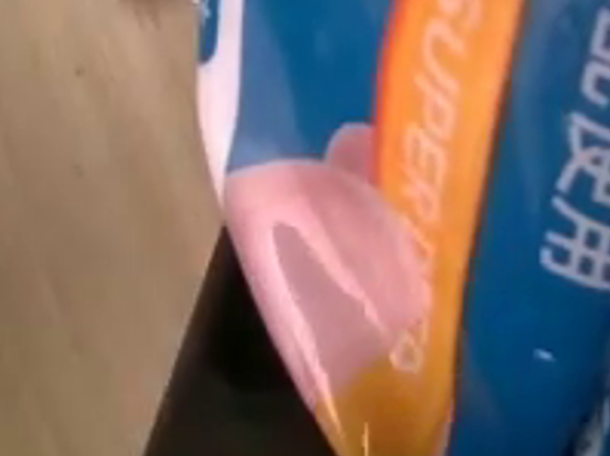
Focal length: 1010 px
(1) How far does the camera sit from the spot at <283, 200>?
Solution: around 8 cm
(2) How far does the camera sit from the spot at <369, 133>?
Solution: around 7 cm
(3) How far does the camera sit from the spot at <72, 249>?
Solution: around 35 cm
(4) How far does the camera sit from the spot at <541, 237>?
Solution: around 6 cm
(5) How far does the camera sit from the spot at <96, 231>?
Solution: around 35 cm
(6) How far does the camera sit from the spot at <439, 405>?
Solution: around 7 cm
